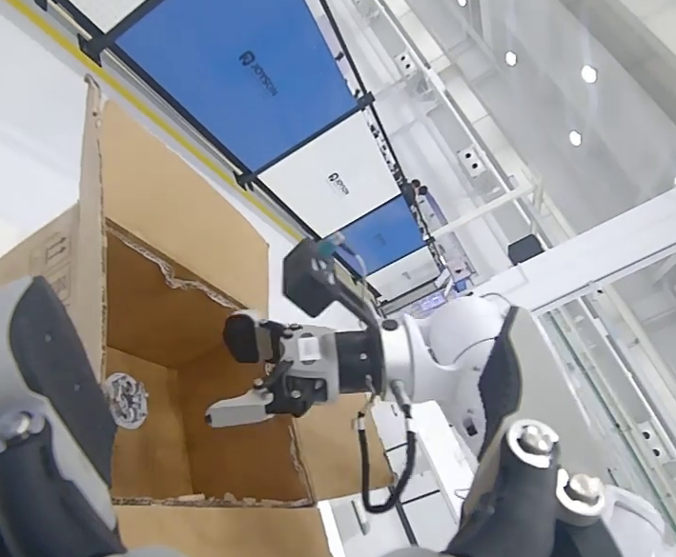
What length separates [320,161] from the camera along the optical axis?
341.6 cm

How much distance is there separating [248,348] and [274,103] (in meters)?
2.656

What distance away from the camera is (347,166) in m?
3.575

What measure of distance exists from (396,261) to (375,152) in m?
1.659

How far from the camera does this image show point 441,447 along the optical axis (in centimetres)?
190.9

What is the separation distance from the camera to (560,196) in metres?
6.063

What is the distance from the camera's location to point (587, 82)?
18.263 feet

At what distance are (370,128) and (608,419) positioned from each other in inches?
210.95

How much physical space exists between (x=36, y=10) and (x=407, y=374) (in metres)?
2.403

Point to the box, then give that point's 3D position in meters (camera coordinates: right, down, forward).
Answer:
[196,233], at (-0.156, -0.050, 0.493)

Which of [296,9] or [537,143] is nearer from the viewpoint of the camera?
[296,9]

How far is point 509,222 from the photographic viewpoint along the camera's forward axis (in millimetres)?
6424

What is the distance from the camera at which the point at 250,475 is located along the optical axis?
0.517 metres

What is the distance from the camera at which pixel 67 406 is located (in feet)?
0.276

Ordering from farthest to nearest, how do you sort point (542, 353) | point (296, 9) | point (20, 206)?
point (296, 9) → point (20, 206) → point (542, 353)

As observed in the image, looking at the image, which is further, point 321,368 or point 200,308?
point 200,308

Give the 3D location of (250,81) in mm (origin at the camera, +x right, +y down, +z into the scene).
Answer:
(-509, -1154, 2626)

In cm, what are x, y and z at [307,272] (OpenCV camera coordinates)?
(-2.2, -0.4, 32.8)
